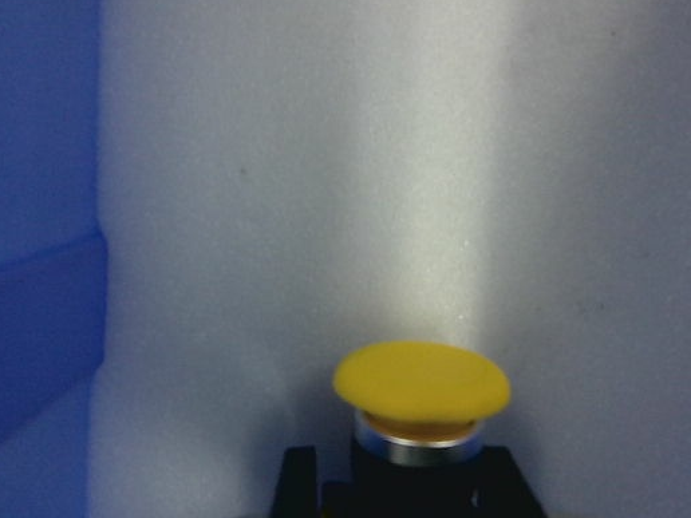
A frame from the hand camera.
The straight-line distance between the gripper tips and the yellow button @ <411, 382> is 3.4 centimeters.
